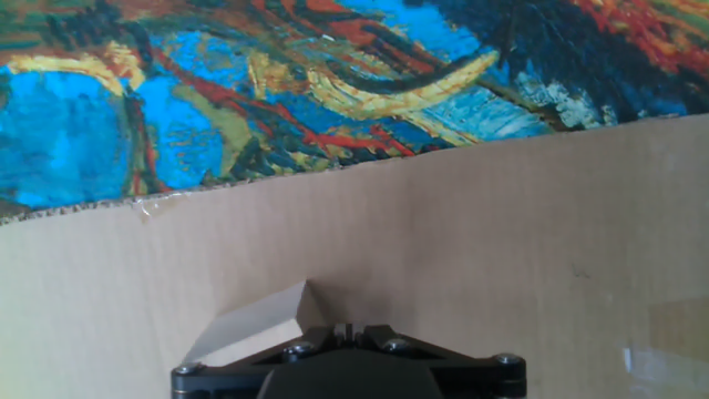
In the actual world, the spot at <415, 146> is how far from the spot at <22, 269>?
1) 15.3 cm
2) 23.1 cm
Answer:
2
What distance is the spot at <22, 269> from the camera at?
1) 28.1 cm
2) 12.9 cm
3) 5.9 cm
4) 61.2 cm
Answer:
1
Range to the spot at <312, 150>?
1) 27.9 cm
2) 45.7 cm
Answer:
1
